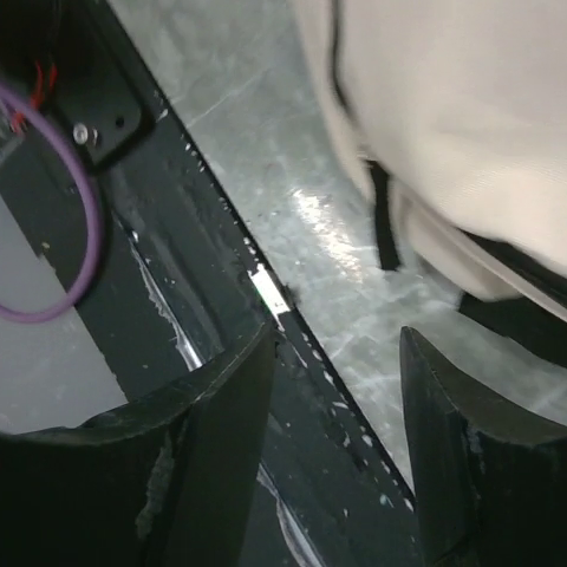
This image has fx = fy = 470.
Measure how far the bag at pixel (529, 141) is from the gripper's fingertips.
~8.2 cm.
